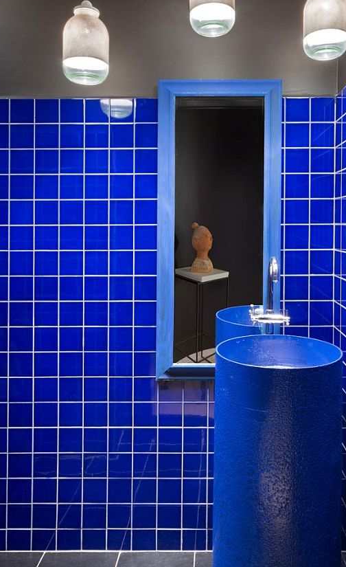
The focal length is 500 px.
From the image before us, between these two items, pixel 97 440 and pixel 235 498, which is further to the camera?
pixel 97 440

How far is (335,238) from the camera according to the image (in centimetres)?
232

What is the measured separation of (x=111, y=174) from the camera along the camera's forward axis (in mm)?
2362

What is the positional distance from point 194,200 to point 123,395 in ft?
3.30

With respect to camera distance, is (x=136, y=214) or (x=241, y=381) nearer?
(x=241, y=381)

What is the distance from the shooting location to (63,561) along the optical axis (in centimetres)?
246

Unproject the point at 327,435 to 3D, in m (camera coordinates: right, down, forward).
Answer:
(0.52, 0.50, 1.69)

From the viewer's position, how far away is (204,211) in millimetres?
2421

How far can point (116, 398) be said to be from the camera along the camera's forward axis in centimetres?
247

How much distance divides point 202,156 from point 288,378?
3.98 ft

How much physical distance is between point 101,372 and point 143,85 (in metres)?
1.40

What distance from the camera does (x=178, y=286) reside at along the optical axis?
2.44 meters

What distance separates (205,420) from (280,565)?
2.69ft

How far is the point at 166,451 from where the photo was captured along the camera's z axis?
2473mm

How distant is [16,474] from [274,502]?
1390 mm

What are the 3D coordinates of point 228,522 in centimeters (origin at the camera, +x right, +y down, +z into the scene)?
(20, 82, 178)

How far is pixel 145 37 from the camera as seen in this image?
2.33 m

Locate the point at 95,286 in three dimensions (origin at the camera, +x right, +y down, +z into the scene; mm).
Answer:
(-371, 6, 2423)

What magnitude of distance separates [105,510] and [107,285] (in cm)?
108

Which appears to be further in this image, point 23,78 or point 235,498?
point 23,78

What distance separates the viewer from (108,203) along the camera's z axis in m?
2.38
